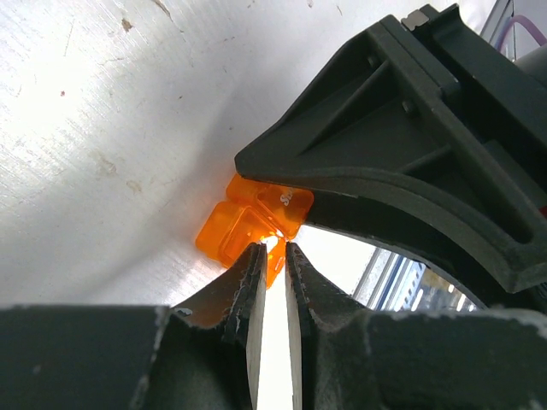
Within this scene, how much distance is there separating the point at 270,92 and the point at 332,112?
2.24 inches

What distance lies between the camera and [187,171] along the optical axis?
15.0 cm

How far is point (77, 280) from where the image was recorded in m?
0.123

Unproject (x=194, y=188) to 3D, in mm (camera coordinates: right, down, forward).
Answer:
(-36, -9, 153)

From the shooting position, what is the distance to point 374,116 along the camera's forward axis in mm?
121

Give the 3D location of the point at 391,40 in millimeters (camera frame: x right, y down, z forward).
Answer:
(39, -57, 112)

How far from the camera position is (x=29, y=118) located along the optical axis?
106 millimetres

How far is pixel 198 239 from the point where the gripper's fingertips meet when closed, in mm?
34

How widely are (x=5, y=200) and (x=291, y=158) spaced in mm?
98

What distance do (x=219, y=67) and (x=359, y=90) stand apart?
7.0 centimetres

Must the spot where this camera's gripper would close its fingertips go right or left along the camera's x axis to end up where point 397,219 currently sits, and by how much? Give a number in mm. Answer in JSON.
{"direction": "right", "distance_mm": 56}

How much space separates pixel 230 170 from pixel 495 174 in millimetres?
116

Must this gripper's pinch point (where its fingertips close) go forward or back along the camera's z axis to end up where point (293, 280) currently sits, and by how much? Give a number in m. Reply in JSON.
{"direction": "back", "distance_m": 0.052}

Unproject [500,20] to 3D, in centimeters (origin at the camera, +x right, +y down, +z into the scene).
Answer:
(31.9, -26.6, 46.7)

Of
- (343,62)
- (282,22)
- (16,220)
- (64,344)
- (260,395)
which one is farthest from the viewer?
(260,395)

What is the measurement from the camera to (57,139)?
0.113 metres

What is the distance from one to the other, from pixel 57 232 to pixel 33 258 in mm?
11

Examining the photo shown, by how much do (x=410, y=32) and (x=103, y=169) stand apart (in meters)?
0.119

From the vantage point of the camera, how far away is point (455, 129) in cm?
8.7

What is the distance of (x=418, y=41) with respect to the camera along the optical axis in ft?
0.349

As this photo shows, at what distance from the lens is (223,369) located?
57mm

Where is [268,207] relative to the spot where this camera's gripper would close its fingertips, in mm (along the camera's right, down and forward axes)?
(-2, -19, 7)

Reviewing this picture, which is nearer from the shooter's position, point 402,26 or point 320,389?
point 320,389

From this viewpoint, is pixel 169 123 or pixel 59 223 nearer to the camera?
pixel 59 223

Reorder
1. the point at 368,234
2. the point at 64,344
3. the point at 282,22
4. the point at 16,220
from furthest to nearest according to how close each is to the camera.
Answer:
the point at 282,22 → the point at 368,234 → the point at 16,220 → the point at 64,344

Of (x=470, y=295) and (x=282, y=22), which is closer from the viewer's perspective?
(x=470, y=295)

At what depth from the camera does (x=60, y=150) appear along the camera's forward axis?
114mm
